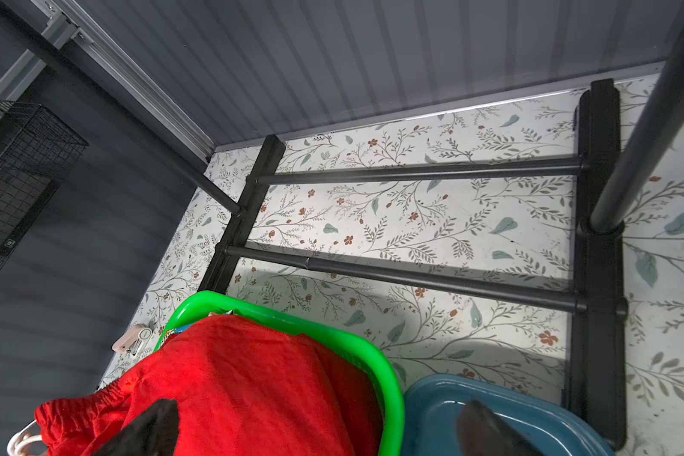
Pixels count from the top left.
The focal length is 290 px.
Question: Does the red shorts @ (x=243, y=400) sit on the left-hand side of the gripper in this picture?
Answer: Yep

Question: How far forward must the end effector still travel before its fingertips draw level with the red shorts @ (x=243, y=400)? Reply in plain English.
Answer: 8.5 centimetres in the pointing direction.

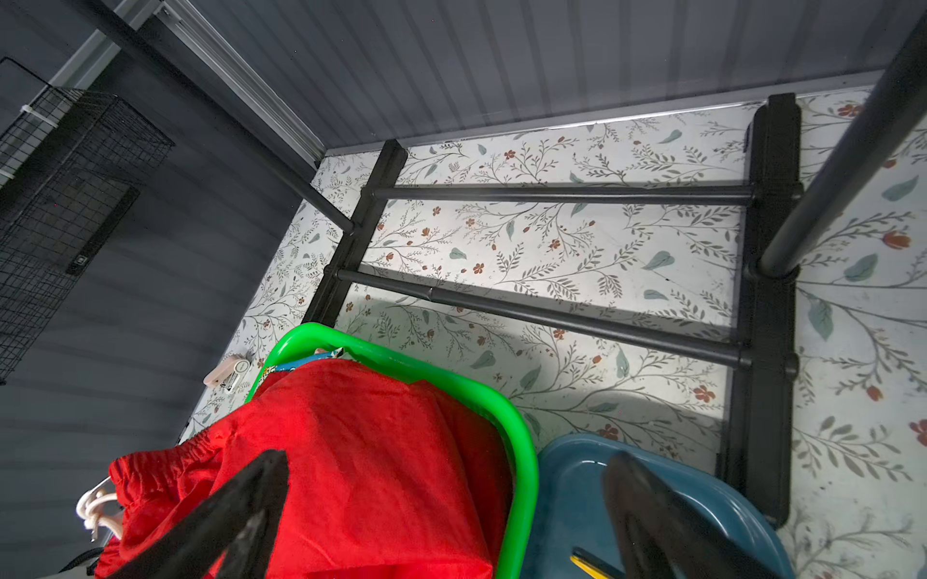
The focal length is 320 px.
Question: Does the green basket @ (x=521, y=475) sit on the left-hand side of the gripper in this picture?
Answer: Nope

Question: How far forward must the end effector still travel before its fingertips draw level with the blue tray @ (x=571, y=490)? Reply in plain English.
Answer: 13.2 centimetres in the pointing direction.

